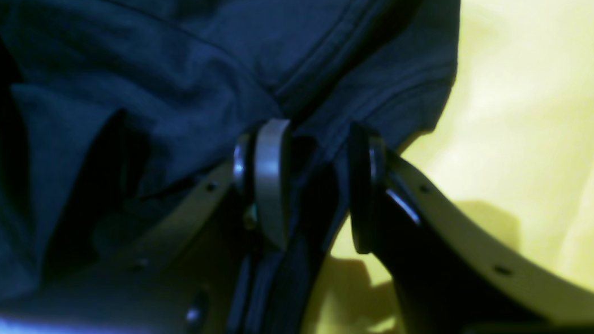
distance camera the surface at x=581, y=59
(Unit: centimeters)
Approximately 11.0 cm.

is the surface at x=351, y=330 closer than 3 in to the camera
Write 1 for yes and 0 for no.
0

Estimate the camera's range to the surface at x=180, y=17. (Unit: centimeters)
Approximately 13.5 cm.

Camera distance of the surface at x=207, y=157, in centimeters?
Approximately 12.8 cm.

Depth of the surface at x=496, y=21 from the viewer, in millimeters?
Approximately 117 mm.

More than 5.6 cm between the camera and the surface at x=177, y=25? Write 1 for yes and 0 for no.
1

